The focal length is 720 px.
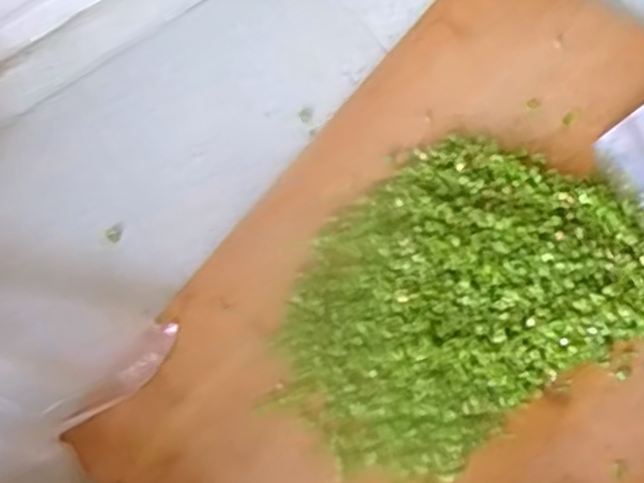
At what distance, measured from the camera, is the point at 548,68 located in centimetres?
52.5

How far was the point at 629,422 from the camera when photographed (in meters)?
0.432

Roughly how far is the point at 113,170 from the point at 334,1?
21.9 centimetres

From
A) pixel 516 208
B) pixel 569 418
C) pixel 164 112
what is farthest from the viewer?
pixel 164 112

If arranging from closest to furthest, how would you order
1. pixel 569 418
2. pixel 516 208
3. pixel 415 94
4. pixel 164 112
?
pixel 569 418
pixel 516 208
pixel 415 94
pixel 164 112

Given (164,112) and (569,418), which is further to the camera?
(164,112)

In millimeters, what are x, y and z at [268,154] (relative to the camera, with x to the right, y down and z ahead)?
(-38, -68, 587)

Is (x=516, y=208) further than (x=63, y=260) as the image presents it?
No

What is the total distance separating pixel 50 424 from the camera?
0.517 metres

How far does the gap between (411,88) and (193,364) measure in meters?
0.252

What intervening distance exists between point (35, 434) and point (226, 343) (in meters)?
0.132

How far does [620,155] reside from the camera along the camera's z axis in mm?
472

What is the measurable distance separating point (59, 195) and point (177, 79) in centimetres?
12.5

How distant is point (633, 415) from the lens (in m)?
0.432

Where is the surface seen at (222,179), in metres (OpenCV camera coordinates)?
(-0.072, -0.047, 0.585)

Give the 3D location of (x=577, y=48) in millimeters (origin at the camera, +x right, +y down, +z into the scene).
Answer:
(193, -146, 520)

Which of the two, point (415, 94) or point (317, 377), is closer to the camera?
point (317, 377)

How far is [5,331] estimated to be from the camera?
53.4 centimetres

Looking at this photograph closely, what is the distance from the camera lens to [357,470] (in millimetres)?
461

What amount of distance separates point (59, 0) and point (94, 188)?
0.446 ft

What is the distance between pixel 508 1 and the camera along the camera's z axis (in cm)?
55.2

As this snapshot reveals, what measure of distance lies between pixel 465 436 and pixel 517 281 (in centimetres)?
10.6

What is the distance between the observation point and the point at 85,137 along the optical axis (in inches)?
23.45
